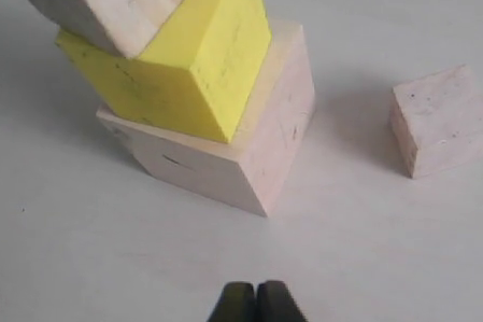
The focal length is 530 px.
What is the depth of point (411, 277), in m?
0.28
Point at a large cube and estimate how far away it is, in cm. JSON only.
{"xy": [242, 173], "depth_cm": 25.0}
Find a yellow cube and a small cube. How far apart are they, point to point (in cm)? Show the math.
Yellow cube: pixel (189, 84), depth ≈ 19.7 cm
Small cube: pixel (442, 122), depth ≈ 26.4 cm
Gap across the image ≈ 11.8 cm
Depth gap = 26.4 − 19.7 = 6.7 cm
Straight-line distance = √(gap across the image² + depth gap²) = √(11.8² + 6.7²) = 13.6 cm
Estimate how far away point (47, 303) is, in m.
0.32
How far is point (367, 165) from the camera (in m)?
0.31
